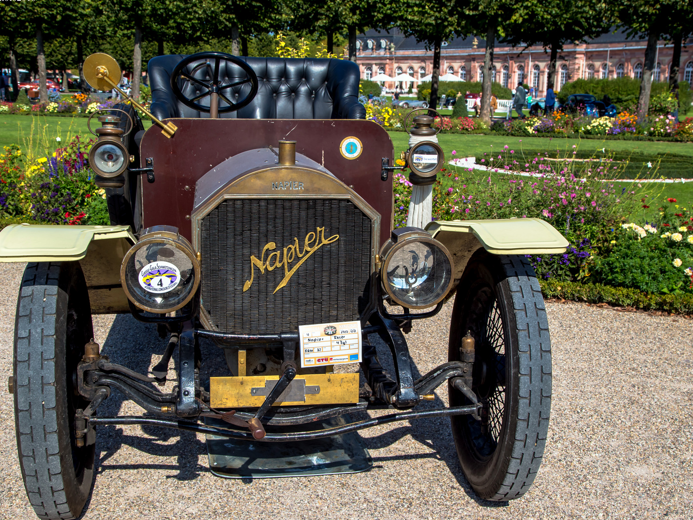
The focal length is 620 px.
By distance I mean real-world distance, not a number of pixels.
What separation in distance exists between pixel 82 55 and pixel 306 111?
42.7 metres

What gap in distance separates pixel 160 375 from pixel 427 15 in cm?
2318

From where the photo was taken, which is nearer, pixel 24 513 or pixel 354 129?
pixel 24 513

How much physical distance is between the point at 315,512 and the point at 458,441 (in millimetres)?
795

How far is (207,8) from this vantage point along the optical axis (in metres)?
24.6

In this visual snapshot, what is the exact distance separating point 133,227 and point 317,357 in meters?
2.36

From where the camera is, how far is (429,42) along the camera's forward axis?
1059 inches

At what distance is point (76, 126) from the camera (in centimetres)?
1799

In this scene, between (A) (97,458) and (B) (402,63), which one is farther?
(B) (402,63)

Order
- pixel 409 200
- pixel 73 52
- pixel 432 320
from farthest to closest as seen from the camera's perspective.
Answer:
pixel 73 52 > pixel 409 200 > pixel 432 320

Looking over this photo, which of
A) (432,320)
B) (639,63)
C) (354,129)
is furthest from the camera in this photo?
(639,63)

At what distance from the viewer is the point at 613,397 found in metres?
3.80

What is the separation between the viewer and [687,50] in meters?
62.0

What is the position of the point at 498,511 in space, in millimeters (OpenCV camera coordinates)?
(660, 1094, 2712)

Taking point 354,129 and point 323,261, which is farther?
point 354,129

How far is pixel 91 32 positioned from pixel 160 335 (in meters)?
36.9

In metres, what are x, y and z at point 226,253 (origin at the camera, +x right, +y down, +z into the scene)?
(-0.49, -0.03, 2.57)

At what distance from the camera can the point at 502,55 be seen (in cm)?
7244

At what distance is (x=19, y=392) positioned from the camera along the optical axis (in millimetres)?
2298

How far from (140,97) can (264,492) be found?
20.7 meters

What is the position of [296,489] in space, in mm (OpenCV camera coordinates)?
(-227, 1035, 2819)

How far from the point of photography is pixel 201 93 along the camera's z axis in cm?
556

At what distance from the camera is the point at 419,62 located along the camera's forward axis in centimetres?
7819
